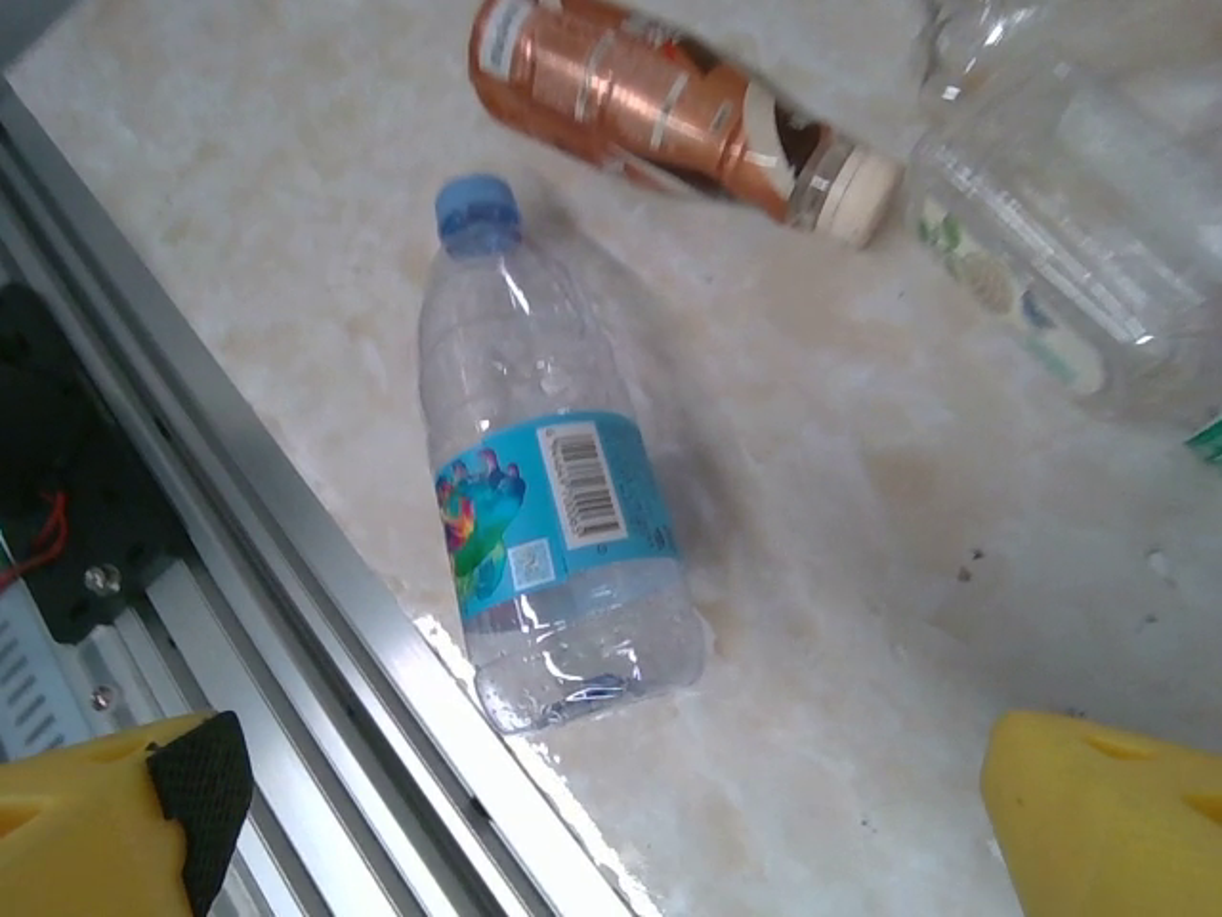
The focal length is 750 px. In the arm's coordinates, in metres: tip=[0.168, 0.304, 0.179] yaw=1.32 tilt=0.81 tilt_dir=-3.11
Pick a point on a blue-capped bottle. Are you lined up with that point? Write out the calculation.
Blue-capped bottle: pixel (583, 625)
Spot straight below the gripper: (755, 726)
Gap right in the picture: about -0.044 m
Gap up in the picture: about 0.029 m
Picture right, in the arm's axes = (cos(yaw), sin(yaw)) = (cos(1.32), sin(1.32)) = (0.248, 0.969)
Picture up, in the arm's axes = (-sin(yaw), cos(yaw)) = (-0.969, 0.248)
Move = gap right * picture right + gap up * picture up = -0.044 * (0.248, 0.969) + 0.029 * (-0.969, 0.248) = (-0.039, -0.035) m
Goal = tip + move = (0.168, 0.304) + (-0.039, -0.035) = (0.129, 0.269) m
Length of the move = sqrt((-0.039)^2 + (-0.035)^2) = 0.052 m
Lined up (within 0.02 m)? 0.052 >= 0.02, so no
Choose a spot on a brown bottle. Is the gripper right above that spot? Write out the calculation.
Brown bottle: pixel (592, 77)
Spot straight below the gripper: (755, 726)
Gap right in the picture: about -0.036 m
Gap up in the picture: about 0.219 m
Picture right, in the arm's axes = (cos(yaw), sin(yaw)) = (cos(1.32), sin(1.32)) = (0.248, 0.969)
Picture up, in the arm's axes = (-sin(yaw), cos(yaw)) = (-0.969, 0.248)
Move = gap right * picture right + gap up * picture up = -0.036 * (0.248, 0.969) + 0.219 * (-0.969, 0.248) = (-0.221, 0.019) m
Goal = tip + move = (0.168, 0.304) + (-0.221, 0.019) = (-0.053, 0.323) m
Length of the move = sqrt((-0.221)^2 + 0.019^2) = 0.222 m
Lined up (within 0.02 m)? 0.222 >= 0.02, so no
